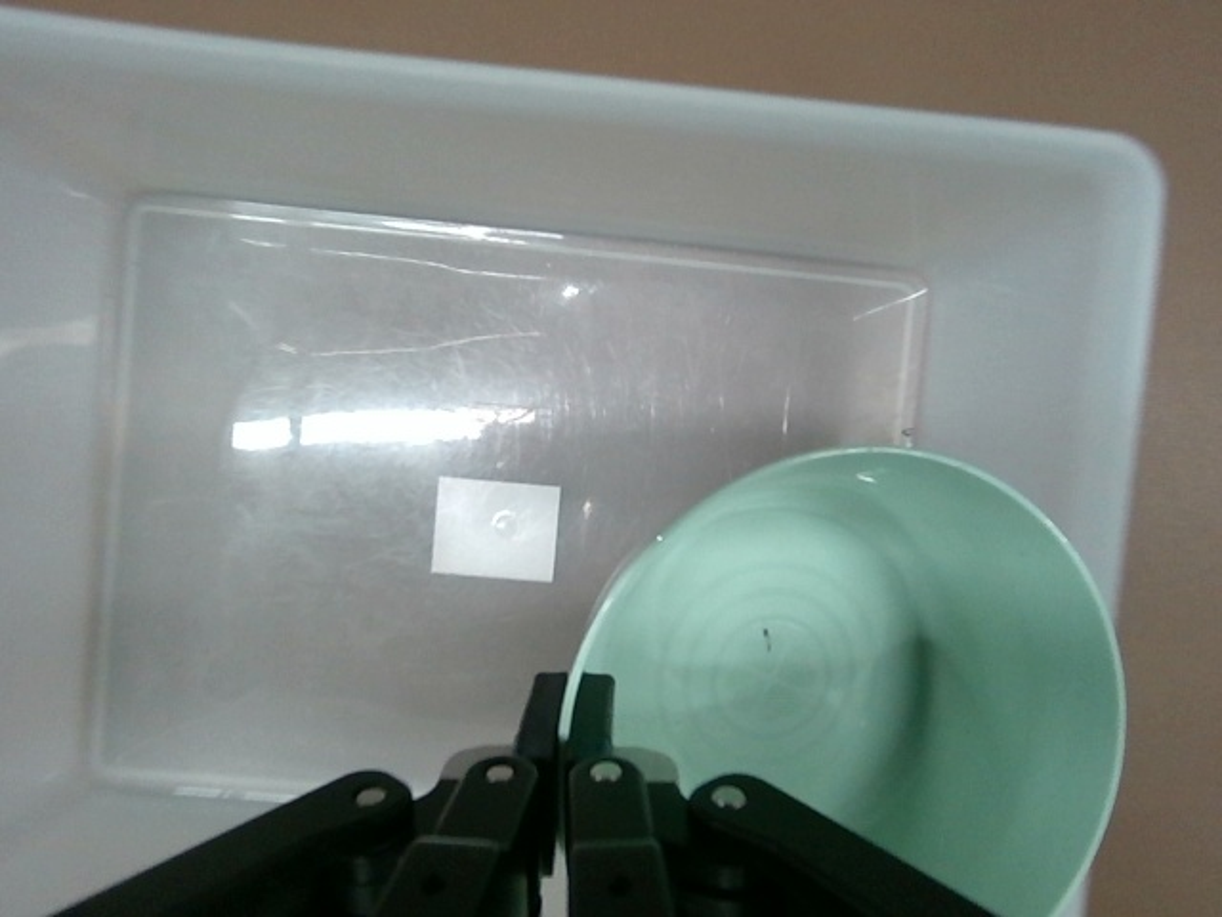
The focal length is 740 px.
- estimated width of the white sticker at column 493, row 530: 1.7 in
